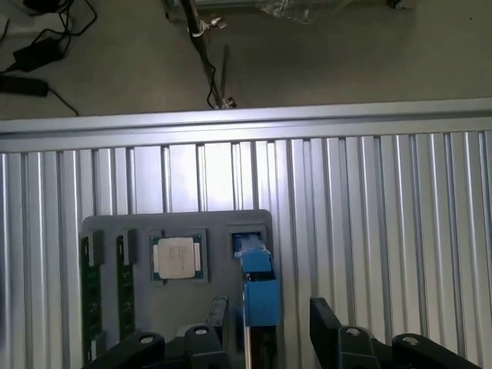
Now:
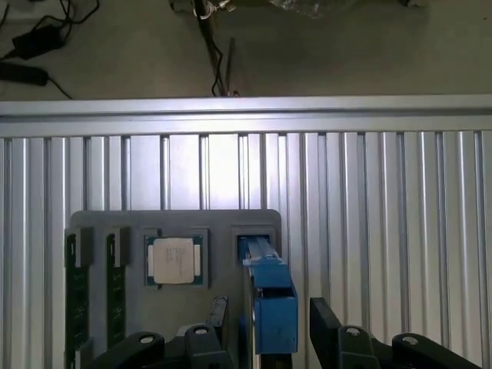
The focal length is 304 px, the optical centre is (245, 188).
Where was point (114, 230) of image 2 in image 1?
[123, 232]
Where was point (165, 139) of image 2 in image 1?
[165, 149]
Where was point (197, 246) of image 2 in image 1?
[197, 244]
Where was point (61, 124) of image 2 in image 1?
[71, 138]
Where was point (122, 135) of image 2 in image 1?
[126, 147]
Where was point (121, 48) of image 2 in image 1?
[118, 58]
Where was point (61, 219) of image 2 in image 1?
[74, 224]
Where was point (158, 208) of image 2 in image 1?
[161, 211]
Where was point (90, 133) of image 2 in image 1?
[97, 146]
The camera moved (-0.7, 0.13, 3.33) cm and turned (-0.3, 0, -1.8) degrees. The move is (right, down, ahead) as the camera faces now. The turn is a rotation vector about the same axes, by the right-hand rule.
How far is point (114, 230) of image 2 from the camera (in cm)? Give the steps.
Match in image 1: (123, 232)
Lens distortion: small
With the camera's turn undone = (123, 232) rotated by (0.3, 0, 1.8) degrees = (122, 227)
Disparity in x = 122 - 114 = 8 px, too small to triangulate
Estimated depth ~ 27.2 cm
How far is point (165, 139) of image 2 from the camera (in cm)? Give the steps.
Match in image 1: (165, 149)
Lens distortion: small
With the camera's turn undone = (165, 149) rotated by (0.3, 0, 1.8) degrees = (166, 145)
Disparity in y = 145 - 139 = 6 px, too small to triangulate
Estimated depth ~ 30.6 cm
